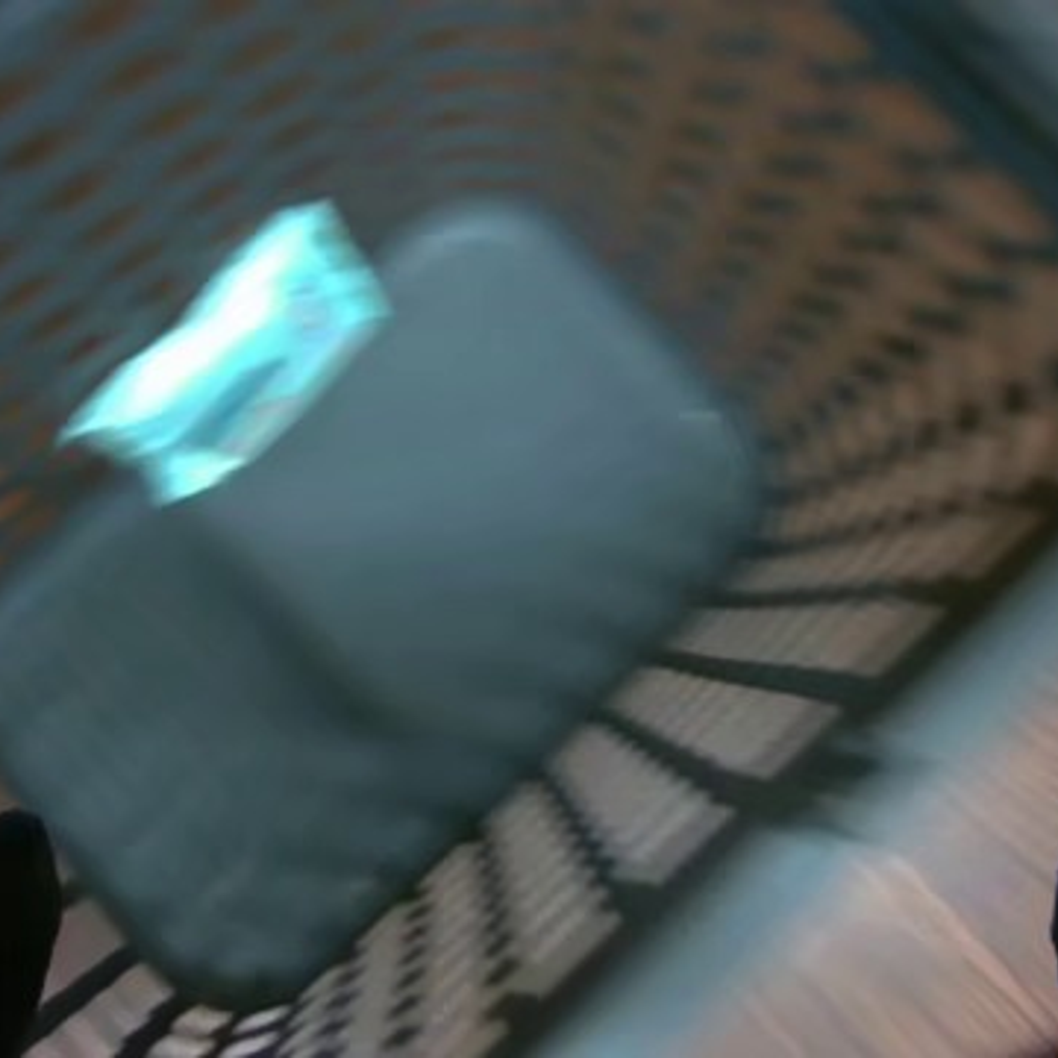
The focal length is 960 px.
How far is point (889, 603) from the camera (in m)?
0.26
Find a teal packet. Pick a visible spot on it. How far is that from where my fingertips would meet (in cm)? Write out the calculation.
Where the fingertips would meet: at (532, 868), depth ≈ 9.5 cm
Teal packet: at (221, 383), depth ≈ 39.4 cm
Ahead = object depth - fingertip depth = 39.4 - 9.5 = 29.9 cm
Right of the fingertips ≈ -13.1 cm
Down from the fingertips ≈ -9.5 cm
Straight-line distance = √(ahead² + right² + down²) = √(29.9² + (-13.1)² + (-9.5)²) = 34.0 cm
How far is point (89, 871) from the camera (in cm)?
41.6
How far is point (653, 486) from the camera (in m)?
0.45
